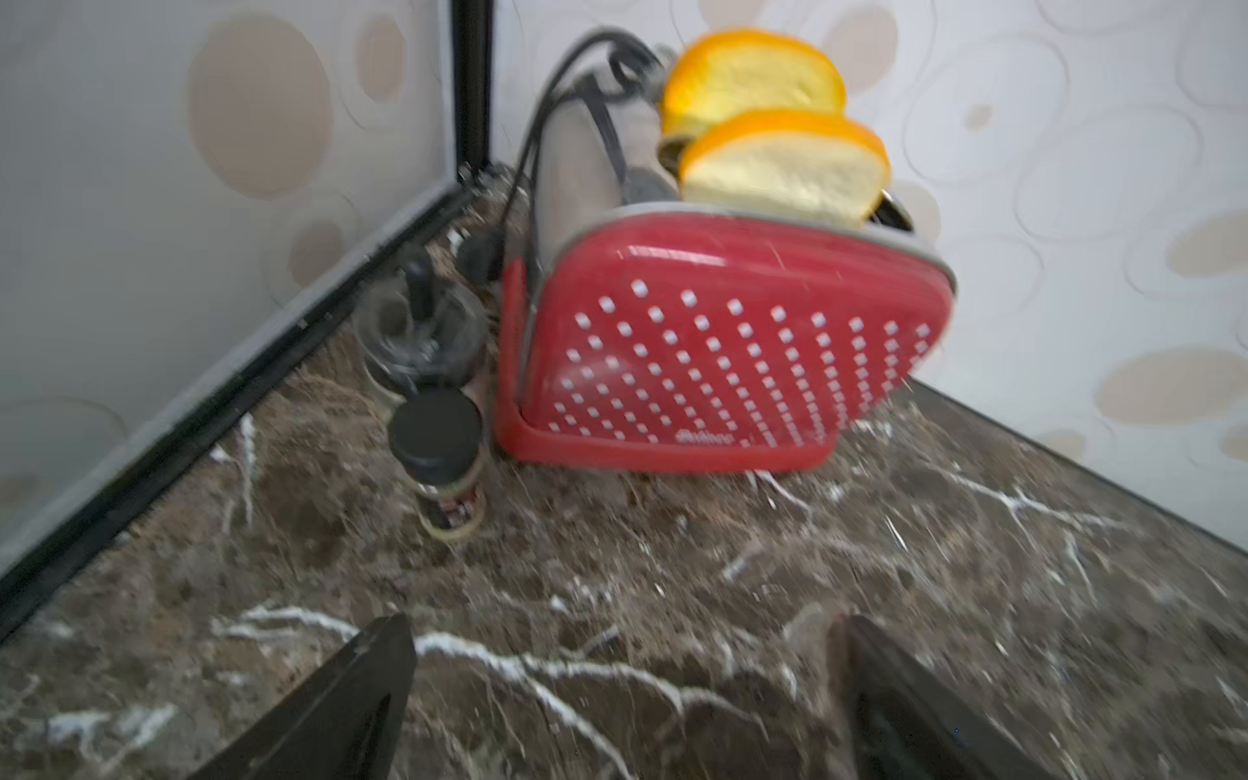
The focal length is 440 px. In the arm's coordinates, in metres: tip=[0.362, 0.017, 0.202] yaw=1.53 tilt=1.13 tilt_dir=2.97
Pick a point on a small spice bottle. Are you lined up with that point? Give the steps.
Small spice bottle: pixel (435, 424)
Going straight down, the gripper lands at: (524, 700)
Error right in the picture ≈ -0.064 m
Error up in the picture ≈ 0.091 m
Picture right, in the arm's axes = (cos(yaw), sin(yaw)) = (cos(1.53), sin(1.53)) = (0.041, 0.999)
Picture up, in the arm's axes = (-sin(yaw), cos(yaw)) = (-0.999, 0.041)
Move = error right * picture right + error up * picture up = -0.064 * (0.041, 0.999) + 0.091 * (-0.999, 0.041) = (-0.094, -0.060) m
Goal = tip + move = (0.362, 0.017) + (-0.094, -0.060) = (0.268, -0.043) m
Length of the move = sqrt((-0.094)^2 + (-0.060)^2) = 0.112 m
Lined up (within 0.02 m)? 0.112 >= 0.02, so no
